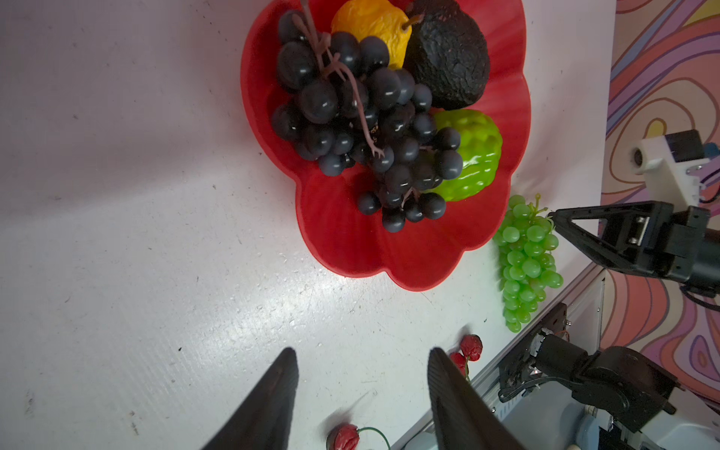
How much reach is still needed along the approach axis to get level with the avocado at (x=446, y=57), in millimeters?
146
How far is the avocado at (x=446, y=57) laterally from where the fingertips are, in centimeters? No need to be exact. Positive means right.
6
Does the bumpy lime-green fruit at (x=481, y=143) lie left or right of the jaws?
right
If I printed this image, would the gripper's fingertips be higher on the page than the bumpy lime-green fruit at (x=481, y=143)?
no
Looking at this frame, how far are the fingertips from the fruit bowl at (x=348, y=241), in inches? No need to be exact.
4
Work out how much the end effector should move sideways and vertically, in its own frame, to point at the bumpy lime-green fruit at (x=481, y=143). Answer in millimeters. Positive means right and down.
(89, -53)
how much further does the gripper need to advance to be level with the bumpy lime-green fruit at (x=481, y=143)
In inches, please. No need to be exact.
5
